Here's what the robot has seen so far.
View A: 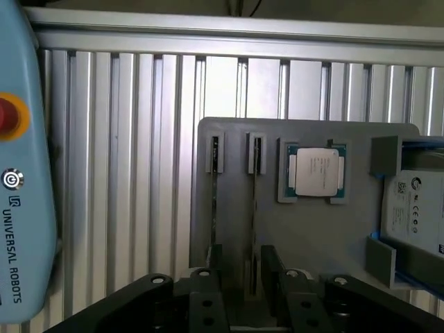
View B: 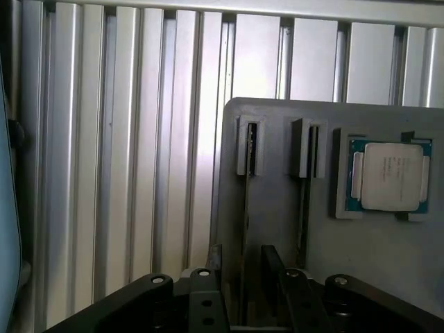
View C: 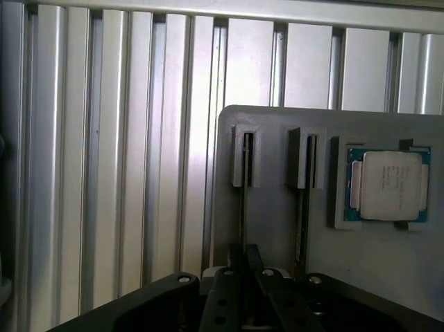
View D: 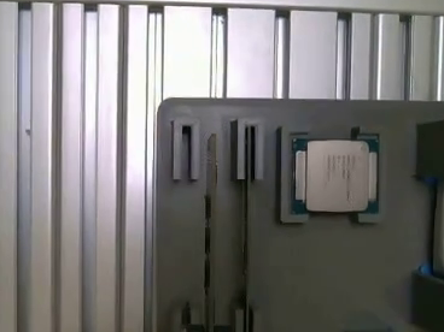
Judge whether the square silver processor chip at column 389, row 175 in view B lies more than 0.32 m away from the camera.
Nope
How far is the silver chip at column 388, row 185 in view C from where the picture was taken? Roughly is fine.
Roughly 0.16 m.
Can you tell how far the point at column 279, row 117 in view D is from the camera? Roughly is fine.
I'd say 0.30 m.
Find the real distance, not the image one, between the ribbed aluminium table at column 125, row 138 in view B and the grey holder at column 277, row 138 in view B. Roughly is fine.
Roughly 0.10 m.
